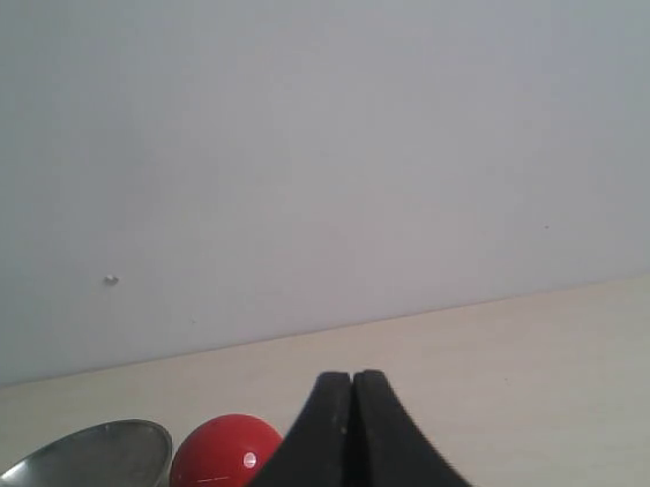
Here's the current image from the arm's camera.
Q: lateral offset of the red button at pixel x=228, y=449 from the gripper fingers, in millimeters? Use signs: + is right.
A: -84
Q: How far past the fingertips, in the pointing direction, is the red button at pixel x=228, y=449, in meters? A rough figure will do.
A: 0.24
